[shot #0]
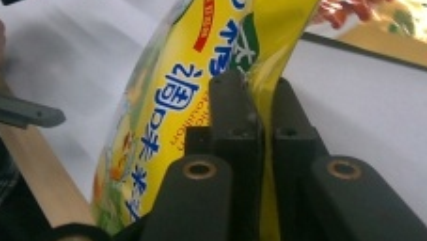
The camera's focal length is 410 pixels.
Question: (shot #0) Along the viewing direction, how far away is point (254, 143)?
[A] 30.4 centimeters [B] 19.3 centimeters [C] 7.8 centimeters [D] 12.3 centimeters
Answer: [C] 7.8 centimeters

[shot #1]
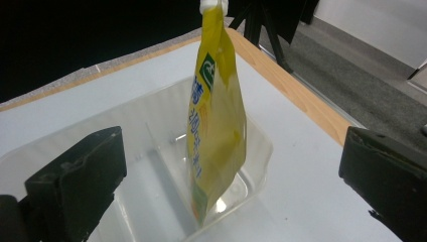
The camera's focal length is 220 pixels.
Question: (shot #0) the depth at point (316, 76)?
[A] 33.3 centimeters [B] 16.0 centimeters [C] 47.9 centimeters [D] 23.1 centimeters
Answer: [D] 23.1 centimeters

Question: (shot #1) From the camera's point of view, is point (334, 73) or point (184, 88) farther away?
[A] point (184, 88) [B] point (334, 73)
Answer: [B] point (334, 73)

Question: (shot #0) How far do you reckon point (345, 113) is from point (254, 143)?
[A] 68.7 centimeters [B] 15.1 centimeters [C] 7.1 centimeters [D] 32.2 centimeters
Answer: [B] 15.1 centimeters

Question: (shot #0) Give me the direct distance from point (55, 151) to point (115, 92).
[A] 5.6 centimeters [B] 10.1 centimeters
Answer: [A] 5.6 centimeters

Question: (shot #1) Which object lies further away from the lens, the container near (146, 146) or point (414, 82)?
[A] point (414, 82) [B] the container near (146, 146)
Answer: [A] point (414, 82)

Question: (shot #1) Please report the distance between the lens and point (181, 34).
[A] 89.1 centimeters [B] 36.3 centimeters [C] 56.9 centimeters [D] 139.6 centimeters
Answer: [D] 139.6 centimeters

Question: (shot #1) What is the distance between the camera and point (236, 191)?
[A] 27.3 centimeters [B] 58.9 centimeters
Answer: [A] 27.3 centimeters

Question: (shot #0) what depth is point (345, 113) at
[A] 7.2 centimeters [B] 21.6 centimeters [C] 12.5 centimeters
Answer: [B] 21.6 centimeters

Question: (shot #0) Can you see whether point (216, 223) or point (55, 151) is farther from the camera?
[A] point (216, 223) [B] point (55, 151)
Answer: [B] point (55, 151)

